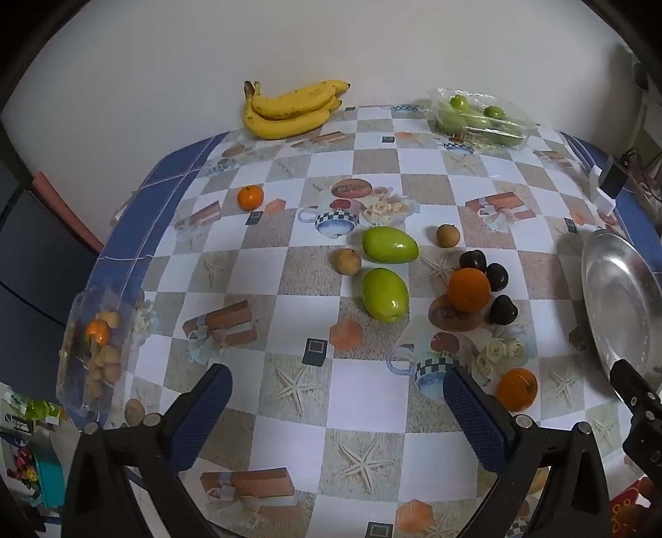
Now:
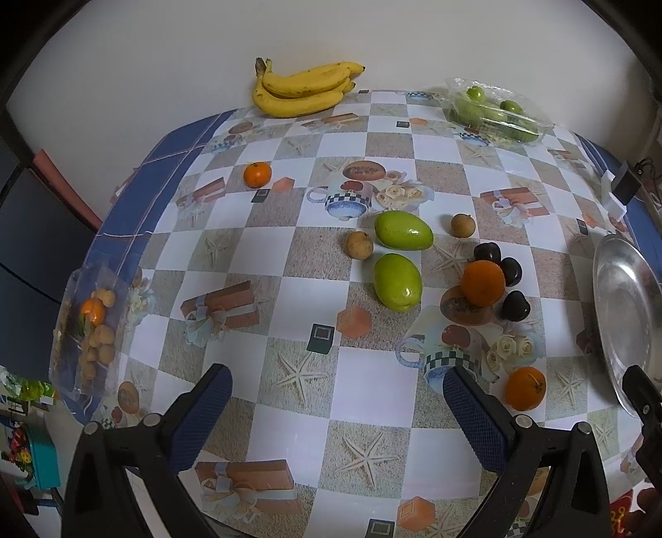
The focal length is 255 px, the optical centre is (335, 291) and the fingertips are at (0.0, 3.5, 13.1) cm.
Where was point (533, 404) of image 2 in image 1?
[526, 404]
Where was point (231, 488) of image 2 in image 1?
[235, 496]
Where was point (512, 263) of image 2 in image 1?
[498, 269]
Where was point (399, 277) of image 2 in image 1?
[385, 290]
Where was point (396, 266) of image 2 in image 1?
[383, 279]
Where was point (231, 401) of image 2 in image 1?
[232, 413]
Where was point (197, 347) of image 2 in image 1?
[199, 364]
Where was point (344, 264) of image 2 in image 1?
[335, 280]
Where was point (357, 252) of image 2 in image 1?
[346, 268]
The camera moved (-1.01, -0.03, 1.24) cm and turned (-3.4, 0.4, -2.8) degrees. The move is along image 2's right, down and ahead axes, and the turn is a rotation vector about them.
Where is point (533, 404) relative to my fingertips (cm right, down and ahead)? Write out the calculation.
Match in image 1: (526, 404)
Lens distortion: too large to triangulate
Depth by eye ≈ 13.9 cm
Right of the camera ≈ 15.6 cm
Down from the camera ≈ 8.9 cm
Offset = (right, down, depth) − fingertips = (15.6, 8.9, 13.9) − (0.0, 3.5, 13.1) = (15.6, 5.4, 0.8) cm
Between the fingers? no
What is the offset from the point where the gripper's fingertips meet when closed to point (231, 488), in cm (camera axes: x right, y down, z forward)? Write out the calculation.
Match in image 1: (235, 496)
Lens distortion: too large to triangulate
Depth by eye ≈ 16.4 cm
Right of the camera ≈ -9.4 cm
Down from the camera ≈ 17.8 cm
Offset = (right, down, depth) − fingertips = (-9.4, 17.8, 16.4) − (0.0, 3.5, 13.1) = (-9.4, 14.3, 3.3) cm
Between the fingers? no
